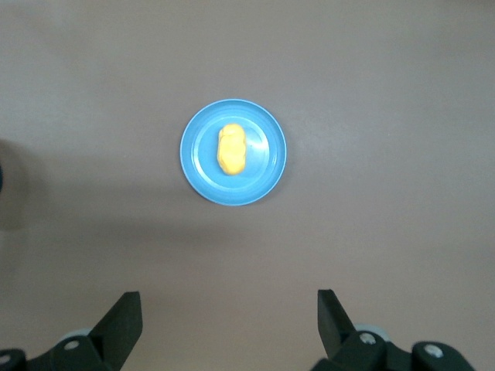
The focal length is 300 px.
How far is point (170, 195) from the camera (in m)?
0.580
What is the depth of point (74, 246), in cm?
58.7
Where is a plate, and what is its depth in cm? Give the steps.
Position in the image: (243, 188)
Opposite edges: (233, 99), (233, 205)
Apparent size = 205 - 99 = 106 px
Real size ≈ 19.6 cm
Depth = focal length · real size / apparent size = 300 · 19.6 / 106 = 55.5 cm
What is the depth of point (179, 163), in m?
0.575
